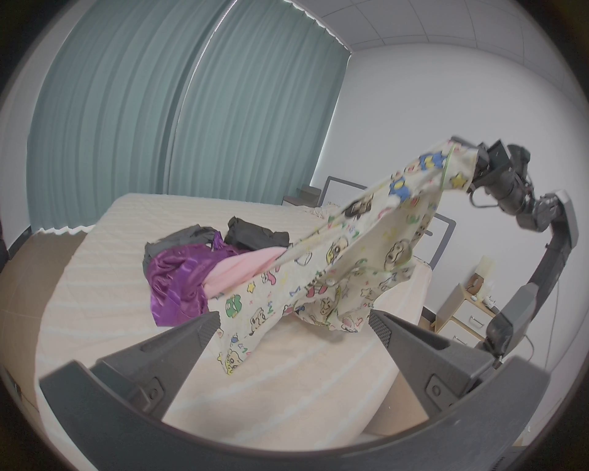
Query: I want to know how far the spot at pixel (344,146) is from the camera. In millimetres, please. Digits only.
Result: 1736
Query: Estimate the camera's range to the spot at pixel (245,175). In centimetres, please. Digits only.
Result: 157.0
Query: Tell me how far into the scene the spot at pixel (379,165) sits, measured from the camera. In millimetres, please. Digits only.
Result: 1442
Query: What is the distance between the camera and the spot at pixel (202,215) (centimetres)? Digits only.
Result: 79.8
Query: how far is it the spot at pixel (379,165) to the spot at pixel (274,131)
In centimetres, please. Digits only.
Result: 116.3
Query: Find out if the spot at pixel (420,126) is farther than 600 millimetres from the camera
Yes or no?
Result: Yes
